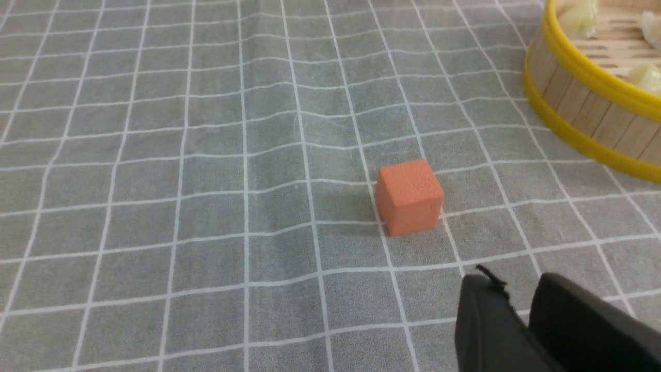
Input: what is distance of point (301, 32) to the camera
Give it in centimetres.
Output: Looks like 48 centimetres.
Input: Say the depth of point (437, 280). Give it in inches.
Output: Its depth is about 12 inches.
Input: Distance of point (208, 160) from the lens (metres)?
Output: Looks like 0.37 metres.
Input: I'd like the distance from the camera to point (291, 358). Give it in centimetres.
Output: Roughly 27 centimetres from the viewpoint.
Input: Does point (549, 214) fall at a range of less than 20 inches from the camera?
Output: Yes.
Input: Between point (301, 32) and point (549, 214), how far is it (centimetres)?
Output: Estimated: 30 centimetres.
